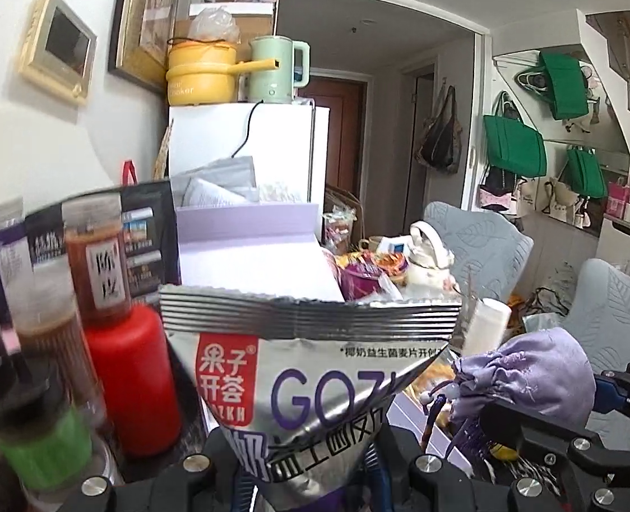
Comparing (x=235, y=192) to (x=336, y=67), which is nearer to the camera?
(x=235, y=192)

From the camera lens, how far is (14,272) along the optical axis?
220 millimetres

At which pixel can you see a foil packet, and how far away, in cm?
[310,395], 6.8 cm

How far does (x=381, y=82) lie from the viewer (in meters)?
3.398

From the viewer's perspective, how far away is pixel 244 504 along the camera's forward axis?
0.065 m

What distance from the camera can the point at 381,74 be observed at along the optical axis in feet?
11.049

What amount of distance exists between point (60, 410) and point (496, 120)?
2142 millimetres

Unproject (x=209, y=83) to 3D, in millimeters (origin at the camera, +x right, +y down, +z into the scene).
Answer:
(-311, -535, 921)

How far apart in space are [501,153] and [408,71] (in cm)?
159.6

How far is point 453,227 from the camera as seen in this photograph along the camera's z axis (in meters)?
0.957

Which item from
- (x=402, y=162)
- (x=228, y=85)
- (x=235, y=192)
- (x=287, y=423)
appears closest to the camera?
(x=287, y=423)

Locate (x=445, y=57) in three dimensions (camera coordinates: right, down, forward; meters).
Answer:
(0.951, -1.508, 2.124)

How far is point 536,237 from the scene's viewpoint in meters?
2.102

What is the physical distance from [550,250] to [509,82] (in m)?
1.155

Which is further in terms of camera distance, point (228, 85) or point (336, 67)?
point (336, 67)

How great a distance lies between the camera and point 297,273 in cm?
50.5

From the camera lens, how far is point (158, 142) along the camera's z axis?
3.559 feet

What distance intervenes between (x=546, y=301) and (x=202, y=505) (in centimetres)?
219.6
